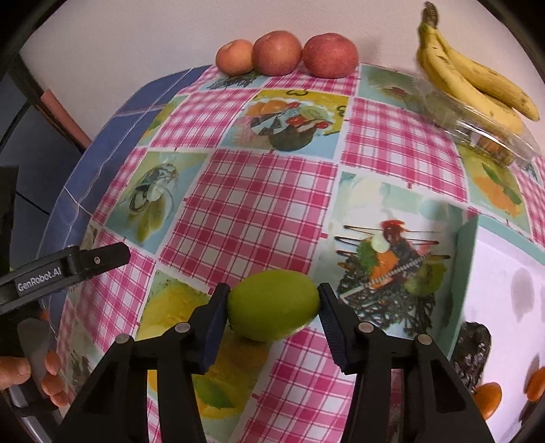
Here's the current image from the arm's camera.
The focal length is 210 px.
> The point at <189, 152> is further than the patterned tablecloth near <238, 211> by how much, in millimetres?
41 millimeters.
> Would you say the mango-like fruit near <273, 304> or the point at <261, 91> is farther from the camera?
The point at <261, 91>.
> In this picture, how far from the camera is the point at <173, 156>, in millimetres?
210 millimeters.
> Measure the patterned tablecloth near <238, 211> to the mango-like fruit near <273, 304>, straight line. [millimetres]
88 millimeters.
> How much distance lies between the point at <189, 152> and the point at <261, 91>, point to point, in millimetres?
125 millimeters.
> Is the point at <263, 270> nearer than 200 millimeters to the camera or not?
Yep.
